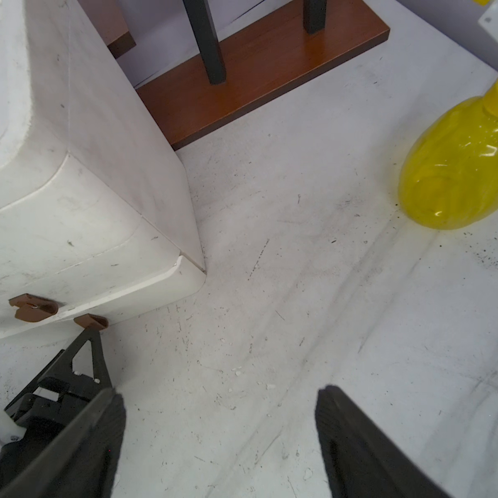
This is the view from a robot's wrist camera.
Before grasping the yellow spray bottle, should you move the gripper right?
Options: Yes | No
Yes
How should the TCP move vertically in its camera image, up or down, to point straight at the yellow spray bottle?
Options: up | down
up
